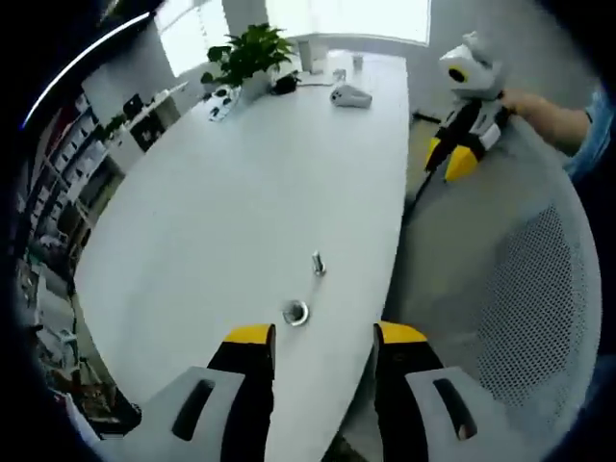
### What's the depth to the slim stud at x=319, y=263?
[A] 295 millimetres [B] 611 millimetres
A

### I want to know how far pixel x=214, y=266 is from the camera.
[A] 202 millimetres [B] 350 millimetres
B

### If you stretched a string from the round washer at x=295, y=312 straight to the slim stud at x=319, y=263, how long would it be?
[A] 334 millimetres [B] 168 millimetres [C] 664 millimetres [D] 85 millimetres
D

